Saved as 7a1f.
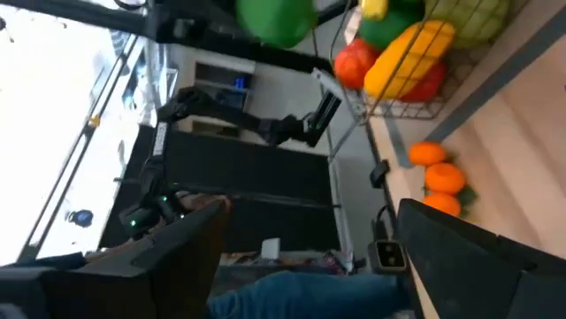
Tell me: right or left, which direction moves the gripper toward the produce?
Right.

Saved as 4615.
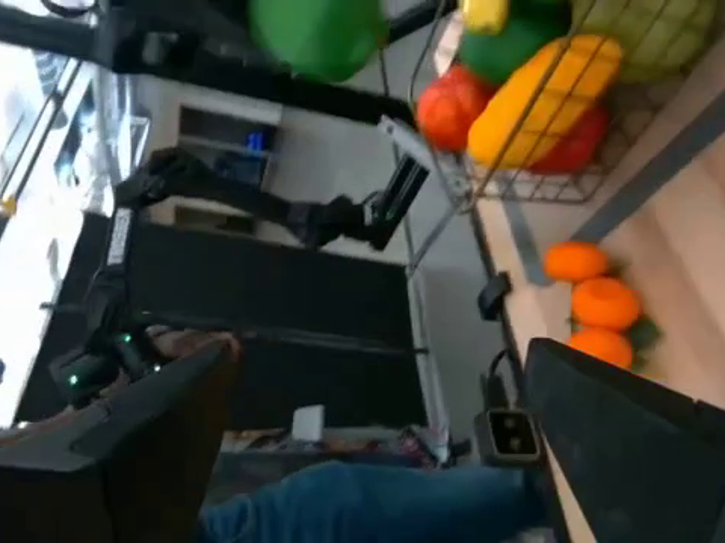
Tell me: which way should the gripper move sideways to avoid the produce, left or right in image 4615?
Left.

